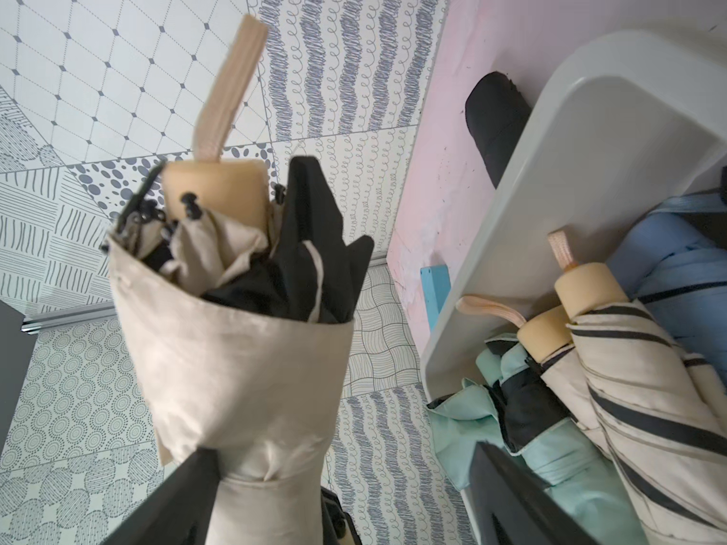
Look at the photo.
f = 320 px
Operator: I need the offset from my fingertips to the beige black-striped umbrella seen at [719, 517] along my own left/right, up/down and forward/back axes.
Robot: Right 13.8 centimetres; down 3.7 centimetres; forward 0.8 centimetres.
